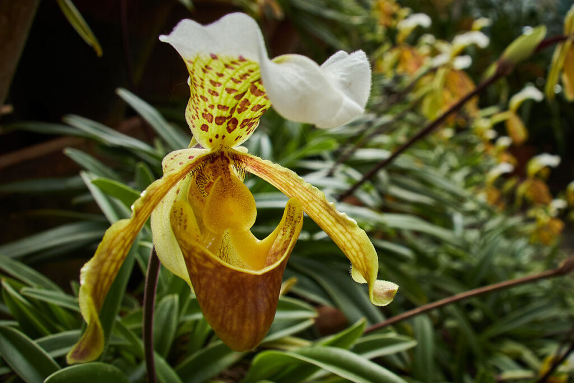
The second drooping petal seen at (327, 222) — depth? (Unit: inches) Looks like 5.9 inches.
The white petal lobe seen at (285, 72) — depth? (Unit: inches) Looks like 4.2 inches.
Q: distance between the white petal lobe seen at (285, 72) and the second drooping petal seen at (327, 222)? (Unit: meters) Best guess: 0.056 meters.
